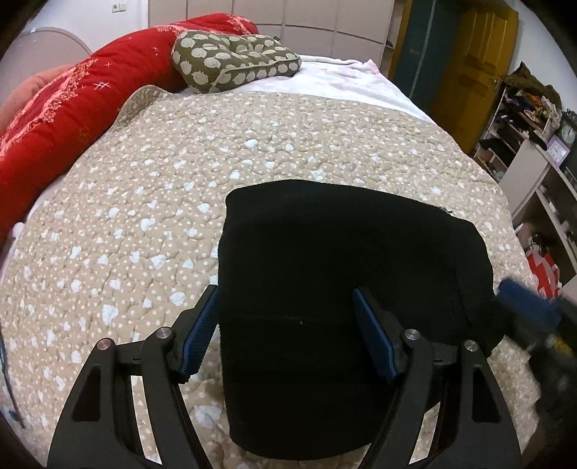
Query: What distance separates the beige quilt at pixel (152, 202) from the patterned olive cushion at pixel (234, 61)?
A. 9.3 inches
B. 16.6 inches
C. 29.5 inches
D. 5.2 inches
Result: B
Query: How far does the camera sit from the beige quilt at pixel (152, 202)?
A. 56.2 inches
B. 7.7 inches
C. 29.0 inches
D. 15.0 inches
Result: B
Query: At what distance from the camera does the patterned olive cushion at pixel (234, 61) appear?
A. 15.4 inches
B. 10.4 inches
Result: A
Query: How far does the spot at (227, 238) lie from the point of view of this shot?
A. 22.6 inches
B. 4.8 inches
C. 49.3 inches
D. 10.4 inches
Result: B
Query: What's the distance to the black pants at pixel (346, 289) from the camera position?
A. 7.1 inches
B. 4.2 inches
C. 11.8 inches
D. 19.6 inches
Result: B
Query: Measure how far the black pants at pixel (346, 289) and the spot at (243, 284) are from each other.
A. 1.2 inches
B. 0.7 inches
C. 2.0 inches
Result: C
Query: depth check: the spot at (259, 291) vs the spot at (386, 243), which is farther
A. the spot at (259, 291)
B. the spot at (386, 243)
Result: B
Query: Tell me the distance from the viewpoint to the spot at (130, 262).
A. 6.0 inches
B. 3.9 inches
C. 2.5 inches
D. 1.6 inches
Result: A
